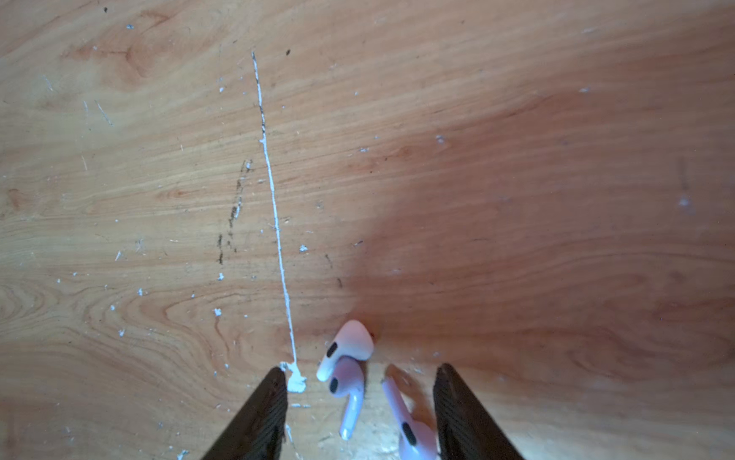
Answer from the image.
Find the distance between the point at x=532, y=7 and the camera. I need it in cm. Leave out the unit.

12.3

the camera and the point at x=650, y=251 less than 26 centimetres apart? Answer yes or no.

yes

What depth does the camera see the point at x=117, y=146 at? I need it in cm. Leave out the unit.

20.0

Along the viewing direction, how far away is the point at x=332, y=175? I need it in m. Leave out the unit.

0.146

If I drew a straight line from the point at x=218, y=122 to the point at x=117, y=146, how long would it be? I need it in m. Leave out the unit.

0.093

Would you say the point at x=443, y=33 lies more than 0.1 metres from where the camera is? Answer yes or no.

yes

